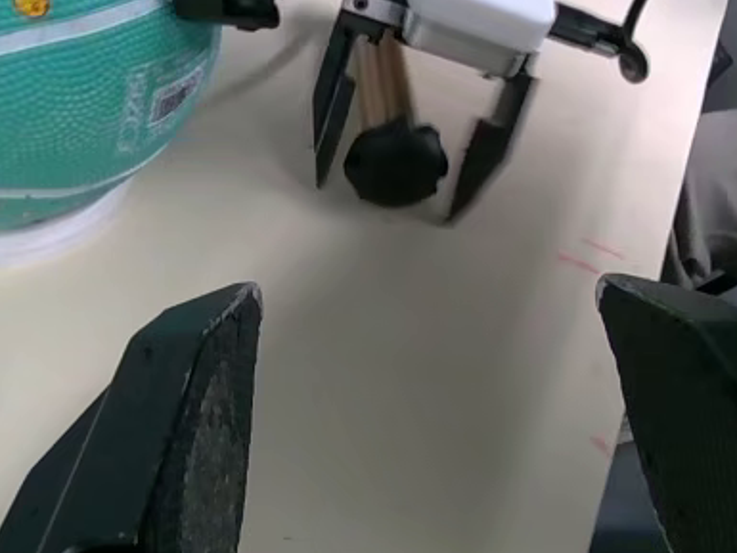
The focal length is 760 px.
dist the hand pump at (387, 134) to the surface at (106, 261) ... 12.2 centimeters
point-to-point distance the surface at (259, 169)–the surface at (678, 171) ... 24.7 centimeters
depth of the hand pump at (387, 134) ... 30.5 centimeters
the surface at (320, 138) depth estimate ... 32.9 centimeters
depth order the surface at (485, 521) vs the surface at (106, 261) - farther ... The surface at (106, 261)
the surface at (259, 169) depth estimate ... 35.2 centimeters
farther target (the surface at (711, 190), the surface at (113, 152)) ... The surface at (711, 190)
